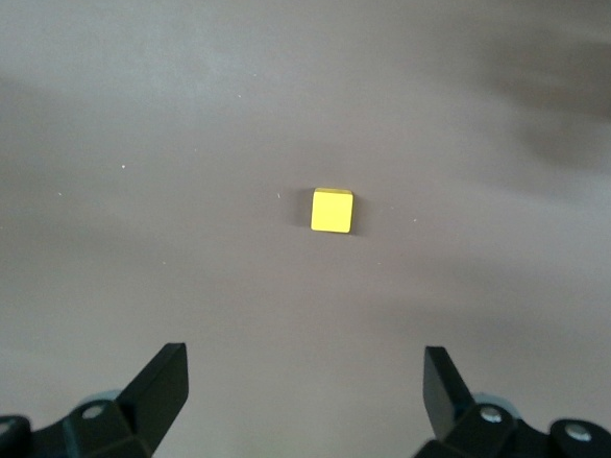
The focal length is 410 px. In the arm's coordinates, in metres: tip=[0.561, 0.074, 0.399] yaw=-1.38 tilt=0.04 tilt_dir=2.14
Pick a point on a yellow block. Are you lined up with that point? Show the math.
Yellow block: at (332, 202)
Where the gripper would land: (335, 219)
Offset right in the picture ≈ -0.004 m
Offset up in the picture ≈ 0.021 m
Picture right, in the arm's axes = (cos(yaw), sin(yaw)) = (cos(-1.38), sin(-1.38)) = (0.190, -0.982)
Picture up, in the arm's axes = (-sin(yaw), cos(yaw)) = (0.982, 0.190)
Move = offset right × picture right + offset up × picture up = -0.004 × (0.190, -0.982) + 0.021 × (0.982, 0.190) = (0.020, 0.008) m
Goal = tip + move = (0.561, 0.074) + (0.020, 0.008) = (0.581, 0.082) m
Length of the move = √(0.020² + 0.008²) = 0.022 m
Lined up (within 0.02 m)? 0.022 ≥ 0.02, so no
